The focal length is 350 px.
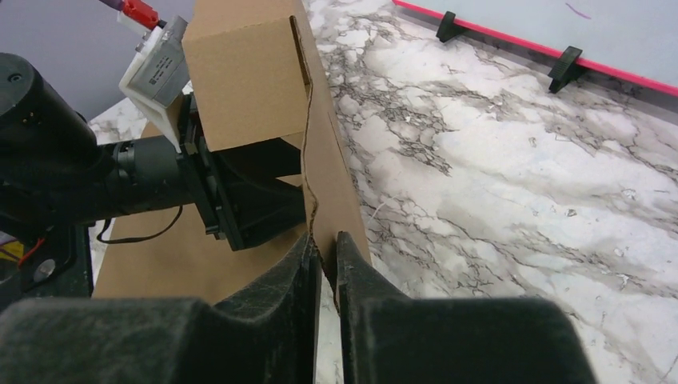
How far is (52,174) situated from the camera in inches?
8.32

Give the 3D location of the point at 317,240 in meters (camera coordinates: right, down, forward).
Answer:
(-0.009, 0.017, 0.131)

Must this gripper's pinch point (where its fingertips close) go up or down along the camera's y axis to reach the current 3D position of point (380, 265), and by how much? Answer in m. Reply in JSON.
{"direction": "down", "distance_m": 0.042}

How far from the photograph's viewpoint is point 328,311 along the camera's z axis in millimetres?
290

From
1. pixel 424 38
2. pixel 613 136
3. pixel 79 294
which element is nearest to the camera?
pixel 613 136

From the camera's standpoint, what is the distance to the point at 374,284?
0.283 ft

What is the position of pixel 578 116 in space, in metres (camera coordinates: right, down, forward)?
(0.222, -0.072, 0.320)

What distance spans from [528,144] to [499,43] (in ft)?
0.525

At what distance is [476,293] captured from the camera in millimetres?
262

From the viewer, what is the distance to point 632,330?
0.221 m

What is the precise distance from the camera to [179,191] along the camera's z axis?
0.251 metres

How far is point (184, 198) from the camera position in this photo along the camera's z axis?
0.257 meters

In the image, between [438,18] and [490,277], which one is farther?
[438,18]

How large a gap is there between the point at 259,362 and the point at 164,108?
0.627 feet

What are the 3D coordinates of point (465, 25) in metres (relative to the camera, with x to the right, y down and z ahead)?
(0.147, -0.199, 0.405)

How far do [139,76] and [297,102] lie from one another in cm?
9.2

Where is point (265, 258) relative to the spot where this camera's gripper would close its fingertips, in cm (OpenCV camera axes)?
(-6.8, 4.4, 18.6)

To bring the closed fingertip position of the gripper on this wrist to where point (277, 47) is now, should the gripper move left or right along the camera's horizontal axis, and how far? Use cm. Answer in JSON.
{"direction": "left", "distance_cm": 2.7}

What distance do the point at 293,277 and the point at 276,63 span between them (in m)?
0.123

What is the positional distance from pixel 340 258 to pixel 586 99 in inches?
13.33

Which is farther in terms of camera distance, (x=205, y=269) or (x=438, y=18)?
(x=438, y=18)

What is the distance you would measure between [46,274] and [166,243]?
0.578 feet

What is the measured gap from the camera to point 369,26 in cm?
51.6

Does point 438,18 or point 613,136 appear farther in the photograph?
point 438,18

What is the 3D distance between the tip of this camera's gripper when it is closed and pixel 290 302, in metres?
0.072

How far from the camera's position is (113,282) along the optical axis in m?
0.374

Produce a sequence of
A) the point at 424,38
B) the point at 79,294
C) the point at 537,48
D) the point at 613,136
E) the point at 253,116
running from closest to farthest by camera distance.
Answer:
the point at 253,116, the point at 613,136, the point at 537,48, the point at 79,294, the point at 424,38
